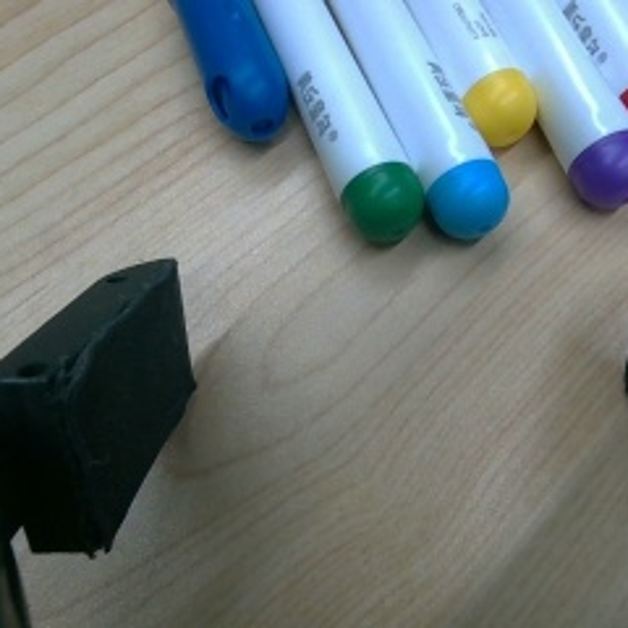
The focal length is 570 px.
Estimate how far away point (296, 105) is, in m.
0.116
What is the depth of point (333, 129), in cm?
10.8
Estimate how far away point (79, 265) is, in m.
0.110
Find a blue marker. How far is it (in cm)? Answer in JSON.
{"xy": [226, 32], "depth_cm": 11.5}
